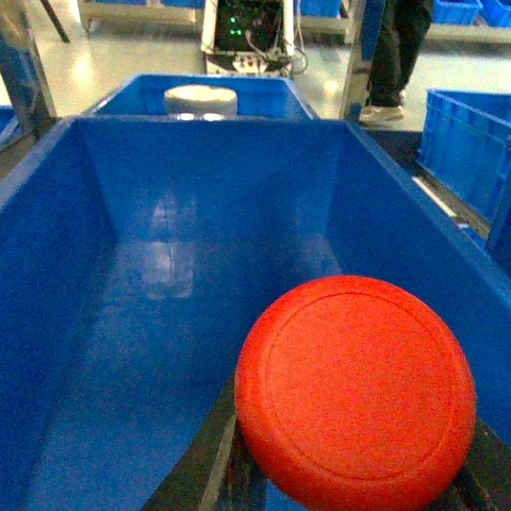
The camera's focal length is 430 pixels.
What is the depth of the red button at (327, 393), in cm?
6.6
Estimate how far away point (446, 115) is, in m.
0.880
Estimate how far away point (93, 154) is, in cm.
52.5
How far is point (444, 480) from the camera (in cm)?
6.0
